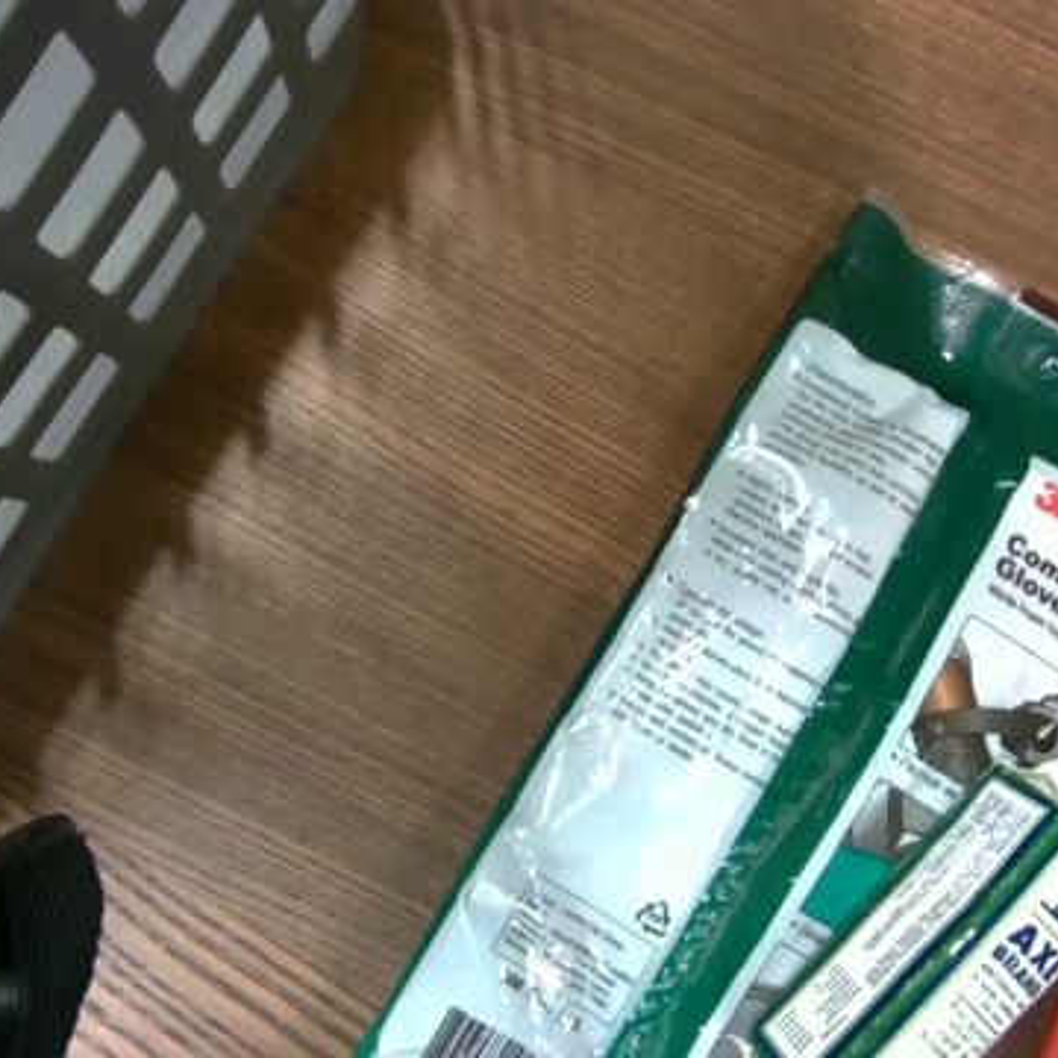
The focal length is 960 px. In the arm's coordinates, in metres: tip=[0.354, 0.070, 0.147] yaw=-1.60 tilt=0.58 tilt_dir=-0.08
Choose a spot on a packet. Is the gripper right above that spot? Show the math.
Packet: pixel (918, 395)
Going straight down, the gripper lands at: (575, 739)
Error right in the picture ≈ 0.089 m
Error up in the picture ≈ 0.089 m
Picture right, in the arm's axes = (cos(yaw), sin(yaw)) = (cos(-1.60), sin(-1.60)) = (-0.029, -1.000)
Picture up, in the arm's axes = (-sin(yaw), cos(yaw)) = (1.000, -0.029)
Move = error right * picture right + error up * picture up = 0.089 * (-0.029, -1.000) + 0.089 * (1.000, -0.029) = (0.086, -0.092) m
Target = tip + move = (0.354, 0.070) + (0.086, -0.092) = (0.440, -0.022) m
Length of the move = sqrt(0.086^2 + (-0.092)^2) = 0.126 m
Lined up (within 0.02 m)? 0.126 >= 0.02, so no
